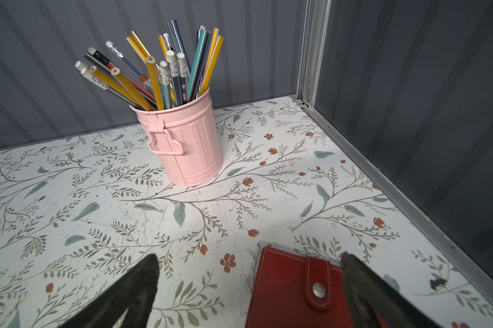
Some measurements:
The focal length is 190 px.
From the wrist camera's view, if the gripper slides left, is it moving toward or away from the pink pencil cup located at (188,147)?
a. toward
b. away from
a

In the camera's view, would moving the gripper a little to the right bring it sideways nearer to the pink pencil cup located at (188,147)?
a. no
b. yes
a

